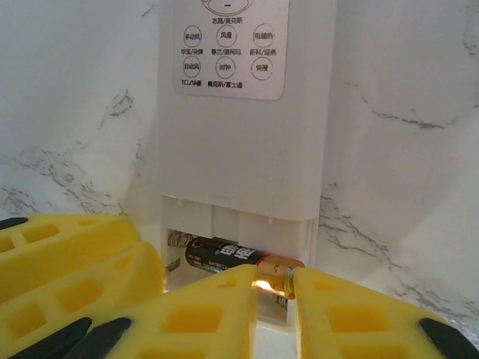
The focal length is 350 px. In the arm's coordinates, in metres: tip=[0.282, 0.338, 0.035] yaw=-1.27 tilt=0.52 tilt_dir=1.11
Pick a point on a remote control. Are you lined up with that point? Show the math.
Remote control: at (247, 145)
Going straight down, the gripper lands at: (281, 277)
Error right in the image ≈ -0.010 m
Error up in the image ≈ 0.036 m
Image right, in the arm's axes = (cos(yaw), sin(yaw)) = (cos(-1.27), sin(-1.27)) = (0.296, -0.955)
Image up, in the arm's axes = (-sin(yaw), cos(yaw)) = (0.955, 0.296)
Move = error right × image right + error up × image up = -0.010 × (0.296, -0.955) + 0.036 × (0.955, 0.296) = (0.031, 0.020) m
New position = tip + move = (0.282, 0.338) + (0.031, 0.020) = (0.313, 0.358) m
Length of the move = √(0.031² + 0.020²) = 0.037 m
Lined up (within 0.02 m)? 0.037 ≥ 0.02, so no
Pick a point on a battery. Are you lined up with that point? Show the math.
Battery: at (216, 254)
Going straight down, the gripper lands at: (281, 277)
Error right in the image ≈ -0.022 m
Error up in the image ≈ 0.003 m
Image right, in the arm's axes = (cos(yaw), sin(yaw)) = (cos(-1.27), sin(-1.27)) = (0.296, -0.955)
Image up, in the arm's axes = (-sin(yaw), cos(yaw)) = (0.955, 0.296)
Move = error right × image right + error up × image up = -0.022 × (0.296, -0.955) + 0.003 × (0.955, 0.296) = (-0.004, 0.022) m
New position = tip + move = (0.282, 0.338) + (-0.004, 0.022) = (0.278, 0.360) m
Length of the move = √((-0.004)² + 0.022²) = 0.022 m
Lined up (within 0.02 m)? 0.022 ≥ 0.02, so no
